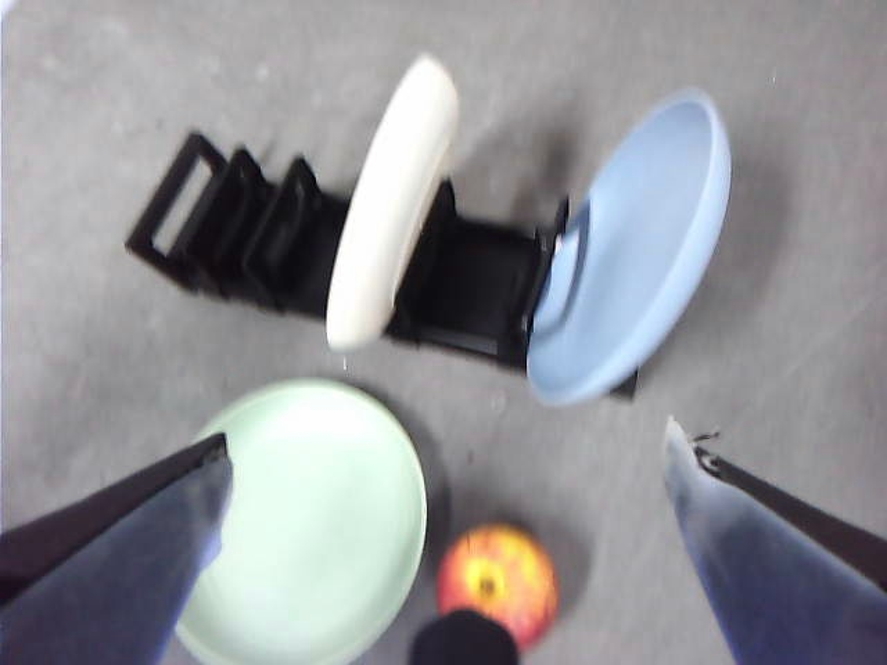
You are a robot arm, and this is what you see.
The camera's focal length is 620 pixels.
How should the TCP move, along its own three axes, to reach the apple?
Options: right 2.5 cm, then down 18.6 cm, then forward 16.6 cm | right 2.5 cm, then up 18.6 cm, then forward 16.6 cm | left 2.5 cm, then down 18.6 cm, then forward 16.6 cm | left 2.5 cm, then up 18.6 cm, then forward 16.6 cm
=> right 2.5 cm, then down 18.6 cm, then forward 16.6 cm
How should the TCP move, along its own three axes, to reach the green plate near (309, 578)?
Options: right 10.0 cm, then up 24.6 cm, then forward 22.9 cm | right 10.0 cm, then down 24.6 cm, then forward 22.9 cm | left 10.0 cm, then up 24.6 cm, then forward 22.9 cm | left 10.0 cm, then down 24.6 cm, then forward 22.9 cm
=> left 10.0 cm, then down 24.6 cm, then forward 22.9 cm
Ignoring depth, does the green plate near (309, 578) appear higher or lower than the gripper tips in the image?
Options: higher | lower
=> lower
